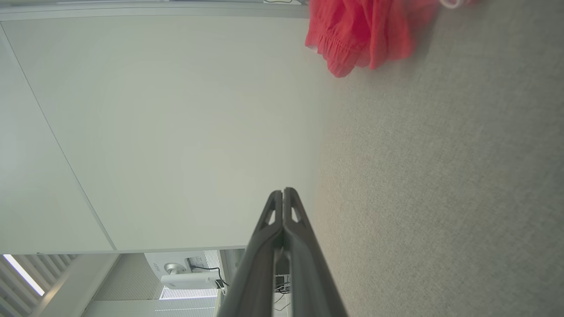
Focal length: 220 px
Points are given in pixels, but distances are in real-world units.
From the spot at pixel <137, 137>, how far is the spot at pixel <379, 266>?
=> 84.1 cm
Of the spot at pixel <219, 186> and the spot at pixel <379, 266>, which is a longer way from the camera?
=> the spot at pixel <219, 186>
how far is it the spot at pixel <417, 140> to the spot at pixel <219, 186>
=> 81.8 cm
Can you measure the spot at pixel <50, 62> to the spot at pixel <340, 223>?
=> 92.1 cm
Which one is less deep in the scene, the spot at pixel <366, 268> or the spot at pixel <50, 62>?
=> the spot at pixel <366, 268>
